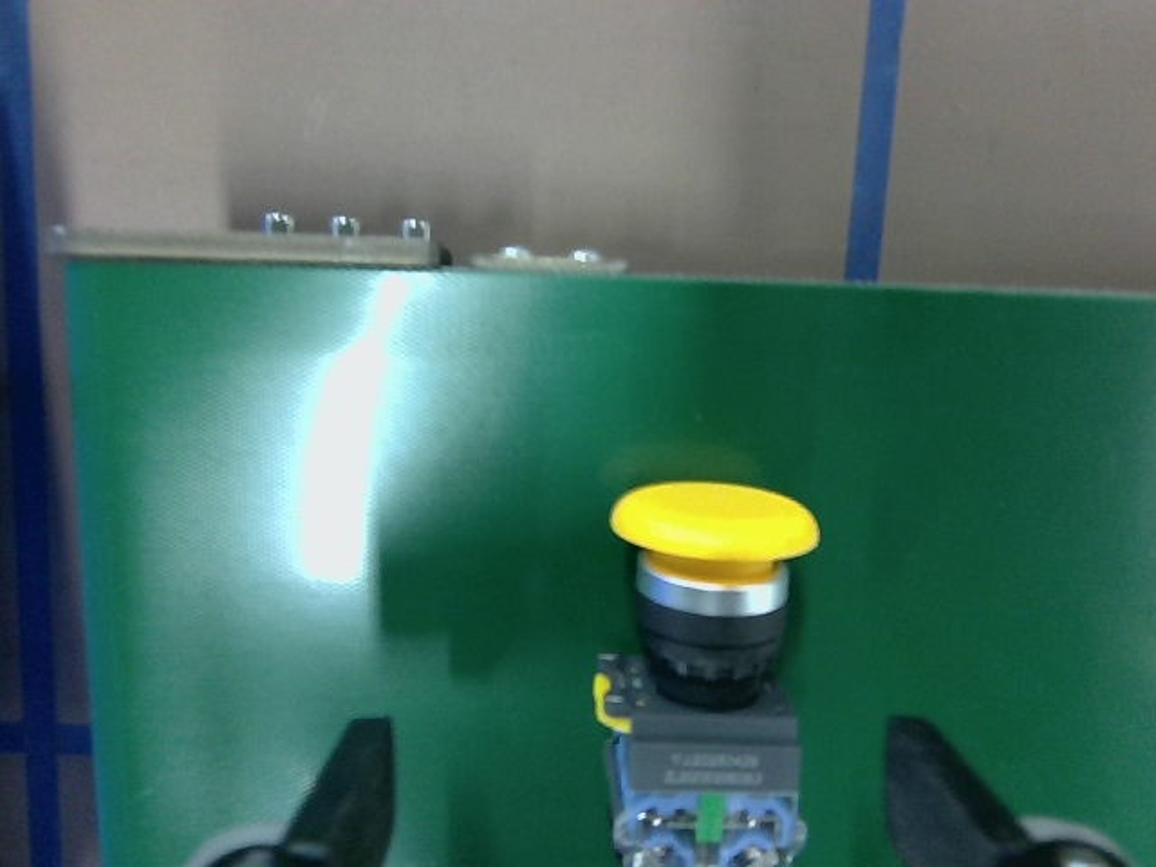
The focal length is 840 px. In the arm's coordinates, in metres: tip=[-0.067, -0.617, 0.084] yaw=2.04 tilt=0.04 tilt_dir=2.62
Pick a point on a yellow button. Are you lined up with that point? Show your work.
Yellow button: at (680, 519)
Going straight down, the gripper lands at: (644, 722)
Error right in the picture: about 0.008 m
Error up in the picture: about 0.041 m
Picture right, in the arm's axes = (cos(yaw), sin(yaw)) = (cos(2.04), sin(2.04)) = (-0.452, 0.892)
Picture up, in the arm's axes = (-sin(yaw), cos(yaw)) = (-0.892, -0.452)
Move = error right * picture right + error up * picture up = 0.008 * (-0.452, 0.892) + 0.041 * (-0.892, -0.452) = (-0.040, -0.011) m
New position = tip + move = (-0.067, -0.617) + (-0.040, -0.011) = (-0.107, -0.628) m
Distance to move = sqrt((-0.040)^2 + (-0.011)^2) = 0.041 m
Lined up (within 0.02 m)? 0.041 >= 0.02, so no
